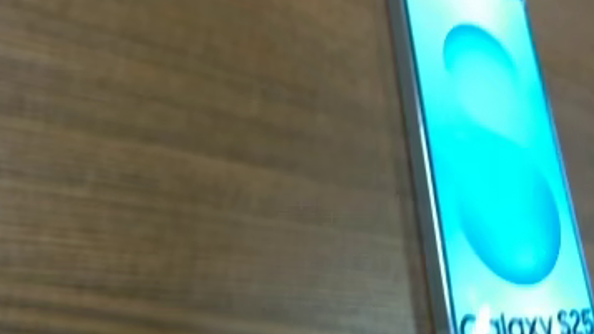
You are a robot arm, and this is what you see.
Say the depth of the surface at <118, 168>.
=> Roughly 4.8 inches from the viewpoint.
Where along the depth axis is the surface at <133, 72>, counting from the camera?
=> 5.1 inches, roughly.
Estimate how far from the lens the surface at <288, 283> is.
=> That's 5.3 inches.
Which is the far one, the surface at <208, 309> or the surface at <526, 67>?
=> Farther: the surface at <526, 67>
